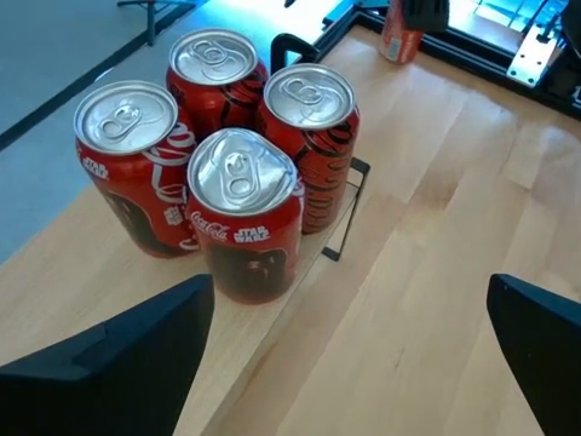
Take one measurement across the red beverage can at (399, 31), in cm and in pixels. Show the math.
Actual size ≈ 6.5 cm
Opposite edges: (383, 27), (422, 38)
Size in the image = √((422 - 383)² + (38 - 27)²) = 41 px
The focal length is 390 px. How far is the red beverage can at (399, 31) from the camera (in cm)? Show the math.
Depth = focal length · actual size / size in the image = 390 · 6.5 / 41 = 61.8 cm
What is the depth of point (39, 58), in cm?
180.2
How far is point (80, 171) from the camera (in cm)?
150.7
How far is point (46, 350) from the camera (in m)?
0.064
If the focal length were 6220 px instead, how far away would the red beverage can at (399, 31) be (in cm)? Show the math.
Depth = focal length · actual size / size in the image = 6220 · 6.5 / 41 = 986.1 cm
